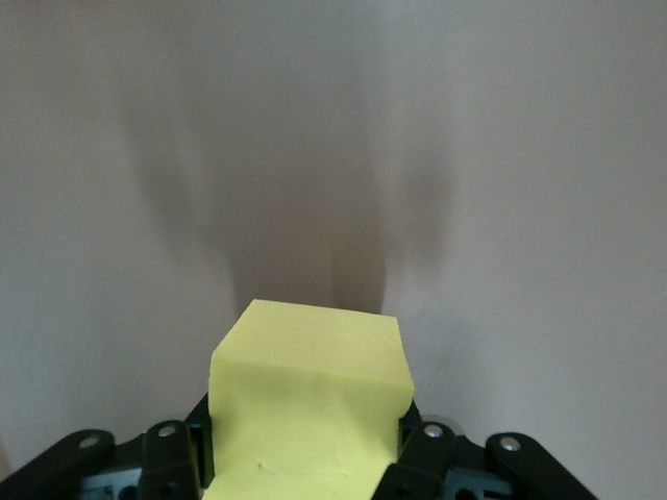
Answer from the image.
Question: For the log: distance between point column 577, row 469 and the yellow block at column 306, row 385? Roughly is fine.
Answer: approx. 18 centimeters

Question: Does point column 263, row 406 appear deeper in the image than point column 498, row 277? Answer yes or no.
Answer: no

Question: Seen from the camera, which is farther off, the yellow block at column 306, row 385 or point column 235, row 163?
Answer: point column 235, row 163

